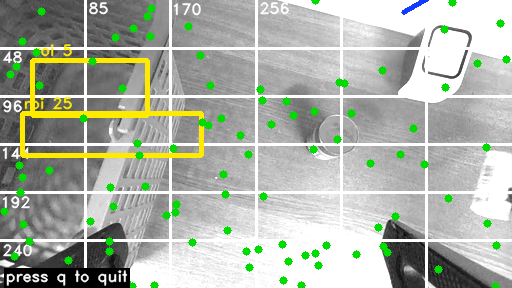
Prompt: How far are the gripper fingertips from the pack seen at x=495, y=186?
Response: approx. 382 millimeters

